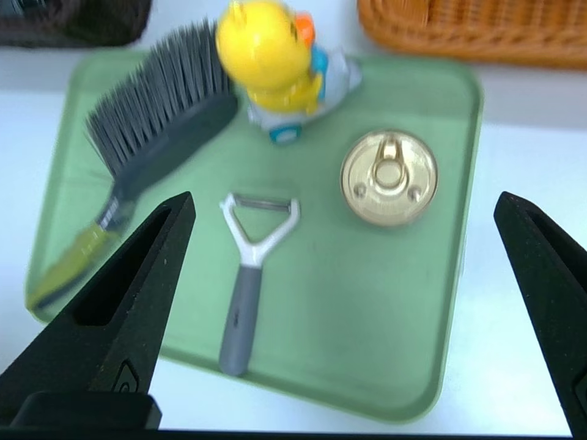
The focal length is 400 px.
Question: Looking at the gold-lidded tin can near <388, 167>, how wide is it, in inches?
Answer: 2.6in.

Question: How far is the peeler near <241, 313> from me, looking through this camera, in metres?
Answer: 0.308m.

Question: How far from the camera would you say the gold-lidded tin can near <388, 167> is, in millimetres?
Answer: 271mm.

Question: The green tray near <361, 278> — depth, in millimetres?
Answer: 306mm.

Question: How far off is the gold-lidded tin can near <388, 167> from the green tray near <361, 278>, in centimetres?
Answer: 8.9cm.

